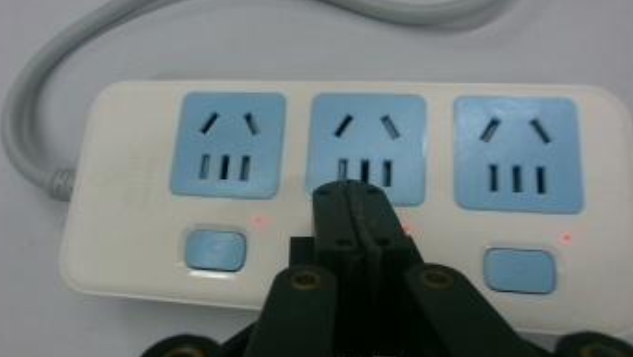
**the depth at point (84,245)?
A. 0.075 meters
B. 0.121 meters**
B. 0.121 meters

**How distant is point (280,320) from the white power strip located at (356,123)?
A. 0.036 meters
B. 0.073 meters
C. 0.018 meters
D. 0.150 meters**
B. 0.073 meters

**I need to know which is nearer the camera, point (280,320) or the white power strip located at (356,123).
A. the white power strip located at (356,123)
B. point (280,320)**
B. point (280,320)

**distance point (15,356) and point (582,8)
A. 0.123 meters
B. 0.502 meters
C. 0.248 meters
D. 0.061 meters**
C. 0.248 meters

